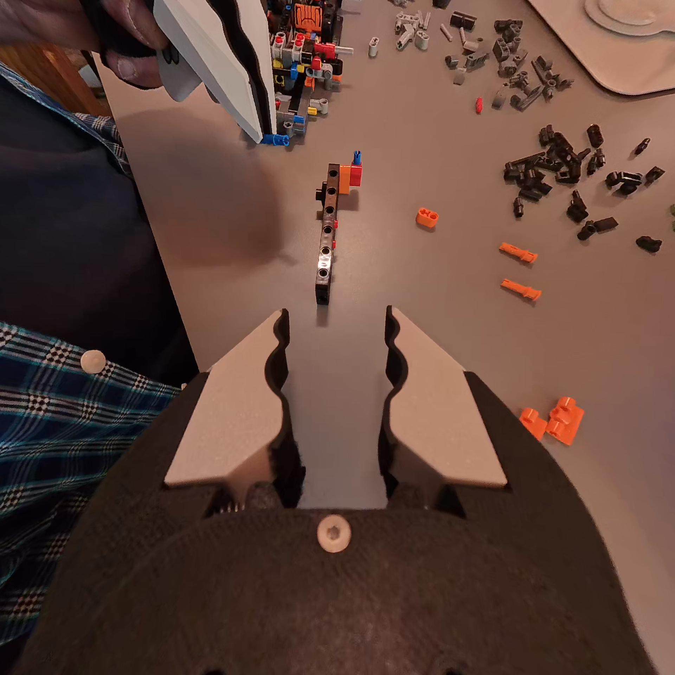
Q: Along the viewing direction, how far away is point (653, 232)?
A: approximately 0.216m
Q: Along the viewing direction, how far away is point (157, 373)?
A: approximately 0.190m
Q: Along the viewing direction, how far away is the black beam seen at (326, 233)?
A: approximately 0.183m
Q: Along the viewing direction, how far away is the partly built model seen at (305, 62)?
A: approximately 0.233m
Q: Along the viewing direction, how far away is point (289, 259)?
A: approximately 0.205m
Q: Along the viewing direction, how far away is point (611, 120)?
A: approximately 0.256m
